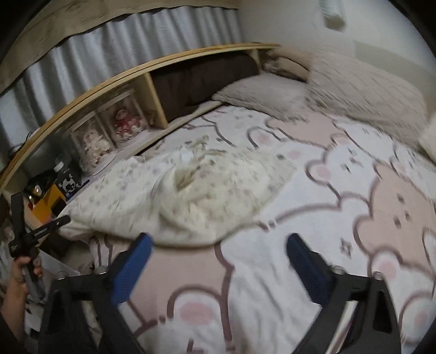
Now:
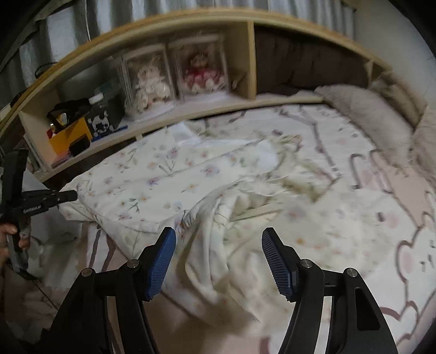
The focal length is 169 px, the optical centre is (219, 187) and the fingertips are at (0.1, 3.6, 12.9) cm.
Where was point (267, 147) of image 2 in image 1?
[184, 150]
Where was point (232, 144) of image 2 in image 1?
[163, 156]
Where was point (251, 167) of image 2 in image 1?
[178, 162]
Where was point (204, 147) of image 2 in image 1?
[147, 164]
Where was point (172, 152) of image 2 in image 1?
[129, 172]
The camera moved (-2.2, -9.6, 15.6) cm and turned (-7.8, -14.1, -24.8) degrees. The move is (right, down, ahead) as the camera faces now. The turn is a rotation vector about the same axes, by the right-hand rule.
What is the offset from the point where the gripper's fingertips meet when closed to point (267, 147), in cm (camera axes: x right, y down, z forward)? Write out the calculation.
Match in image 1: (184, 150)
Lens distortion: too large to triangulate
Estimated depth ~ 27.8 cm
Right of the camera ~ 8.2 cm
Down from the camera ~ -6.9 cm
From the fingertips = (right, down, depth) - fingertips = (8.2, -6.9, 27.8) - (0.1, 3.6, 12.9) = (8.1, -10.5, 14.9) cm
Between the fingers? no
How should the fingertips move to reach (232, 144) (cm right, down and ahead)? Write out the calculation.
Match in image 1: (163, 156)
Lens distortion: too large to triangulate
Estimated depth ~ 28.9 cm
Right of the camera ~ 2.3 cm
Down from the camera ~ -7.6 cm
From the fingertips = (right, down, depth) - fingertips = (2.3, -7.6, 28.9) - (0.1, 3.6, 12.9) = (2.2, -11.2, 16.0) cm
Between the fingers? no
